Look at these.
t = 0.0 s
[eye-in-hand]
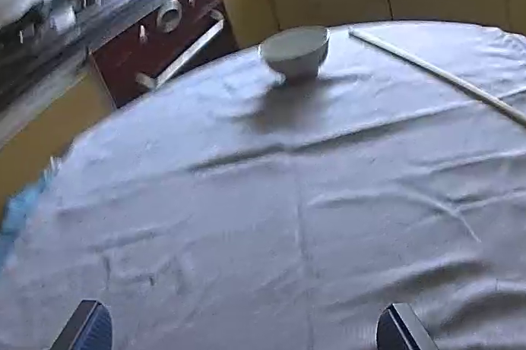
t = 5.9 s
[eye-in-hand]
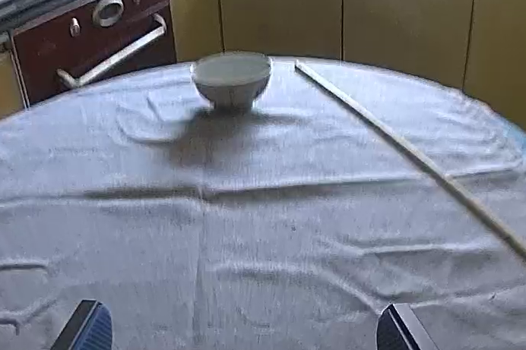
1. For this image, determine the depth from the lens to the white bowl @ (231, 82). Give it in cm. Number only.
61.1
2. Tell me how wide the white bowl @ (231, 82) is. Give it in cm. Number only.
10.2
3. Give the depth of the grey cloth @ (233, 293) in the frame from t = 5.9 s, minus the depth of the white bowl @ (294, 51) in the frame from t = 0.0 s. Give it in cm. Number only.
-37.0
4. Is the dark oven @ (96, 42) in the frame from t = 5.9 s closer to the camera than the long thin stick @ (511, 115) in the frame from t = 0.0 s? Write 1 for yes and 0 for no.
0
